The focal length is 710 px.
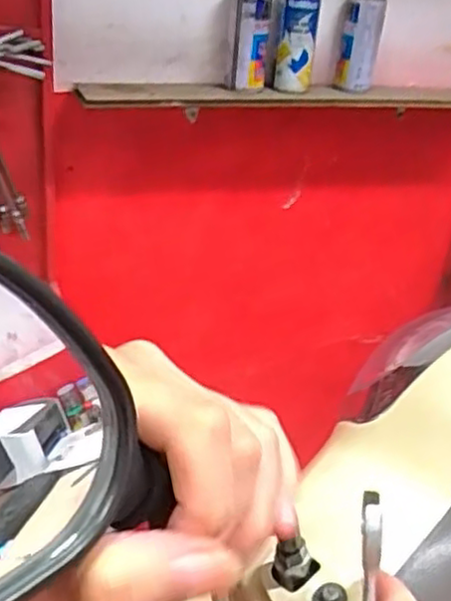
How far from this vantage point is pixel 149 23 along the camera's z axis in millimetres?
1118

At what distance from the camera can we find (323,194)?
1.34m

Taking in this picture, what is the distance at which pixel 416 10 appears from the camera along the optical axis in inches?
50.07

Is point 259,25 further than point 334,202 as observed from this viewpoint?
No

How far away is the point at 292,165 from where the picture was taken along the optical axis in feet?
4.16

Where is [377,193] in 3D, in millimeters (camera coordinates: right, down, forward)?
(296, -208, 1370)

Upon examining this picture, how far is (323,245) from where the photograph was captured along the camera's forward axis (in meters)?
1.43

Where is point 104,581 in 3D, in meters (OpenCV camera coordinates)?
(-0.030, 0.070, 0.182)

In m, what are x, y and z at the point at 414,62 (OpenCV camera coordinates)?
(0.362, -0.456, 1.332)

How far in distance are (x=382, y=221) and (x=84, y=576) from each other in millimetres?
1302

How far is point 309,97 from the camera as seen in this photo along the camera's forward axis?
1.15 meters

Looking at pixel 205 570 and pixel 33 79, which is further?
pixel 33 79

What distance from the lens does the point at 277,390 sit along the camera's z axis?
5.244 ft

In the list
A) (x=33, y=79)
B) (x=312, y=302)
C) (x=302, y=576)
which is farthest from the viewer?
(x=312, y=302)

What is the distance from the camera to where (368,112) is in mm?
1216

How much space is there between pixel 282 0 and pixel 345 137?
299 millimetres

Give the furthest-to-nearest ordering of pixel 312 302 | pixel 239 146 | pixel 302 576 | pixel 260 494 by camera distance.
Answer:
pixel 312 302, pixel 239 146, pixel 302 576, pixel 260 494

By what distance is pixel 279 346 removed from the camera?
5.098ft

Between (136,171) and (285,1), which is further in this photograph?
(136,171)

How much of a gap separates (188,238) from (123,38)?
0.39 meters

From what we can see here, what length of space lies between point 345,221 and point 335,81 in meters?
0.31

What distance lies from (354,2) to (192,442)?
3.538 feet

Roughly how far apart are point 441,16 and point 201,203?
1.858 feet
